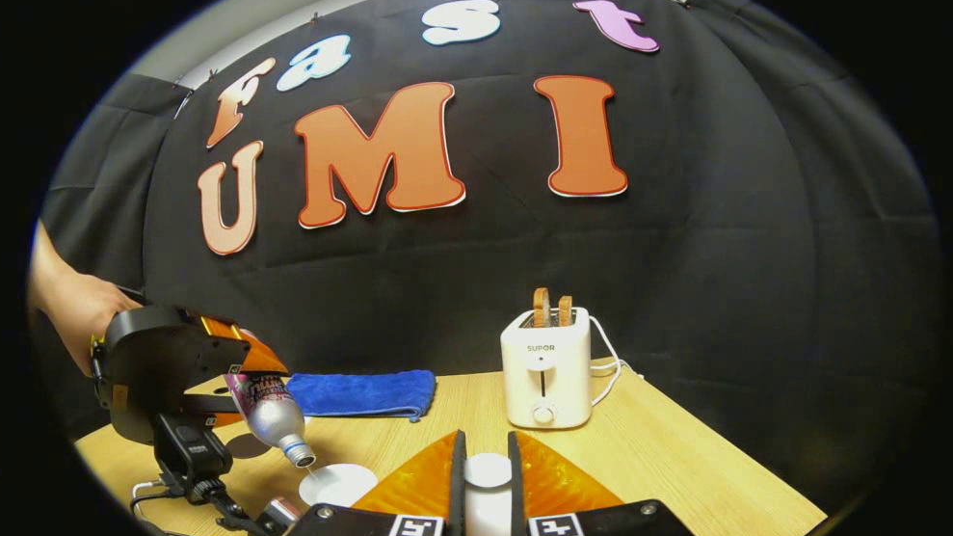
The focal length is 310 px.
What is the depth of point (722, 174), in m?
0.420
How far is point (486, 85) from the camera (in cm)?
47.0
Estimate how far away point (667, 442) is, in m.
0.290
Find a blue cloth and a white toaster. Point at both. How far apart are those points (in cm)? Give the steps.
Blue cloth: at (396, 393), depth: about 52.8 cm
White toaster: at (545, 352), depth: about 36.9 cm
Gap across the image: about 26.7 cm
Depth gap = 52.8 - 36.9 = 15.9 cm
Straight-line distance = sqrt(gap across the image^2 + depth gap^2) = sqrt(26.7^2 + 15.9^2) = 31.1 cm
